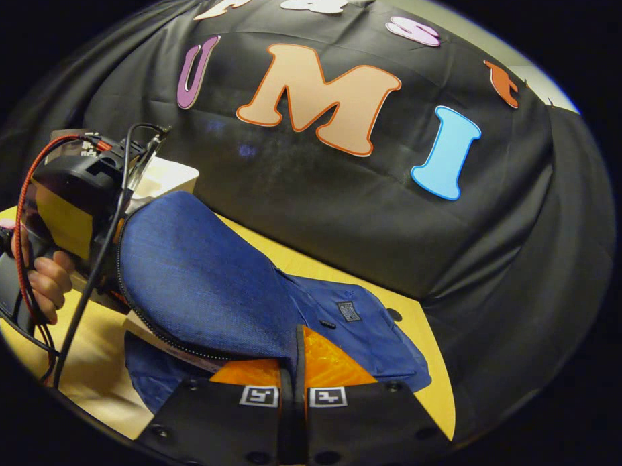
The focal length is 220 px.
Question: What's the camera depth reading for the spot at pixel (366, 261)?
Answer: It's about 24.2 inches away.

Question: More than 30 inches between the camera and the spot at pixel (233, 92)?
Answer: No.

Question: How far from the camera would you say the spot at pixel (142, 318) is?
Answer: 2.9 inches, roughly.

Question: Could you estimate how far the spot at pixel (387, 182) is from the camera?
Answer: Looks like 20.5 inches.

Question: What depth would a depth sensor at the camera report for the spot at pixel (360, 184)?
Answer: I'd estimate 21.1 inches.

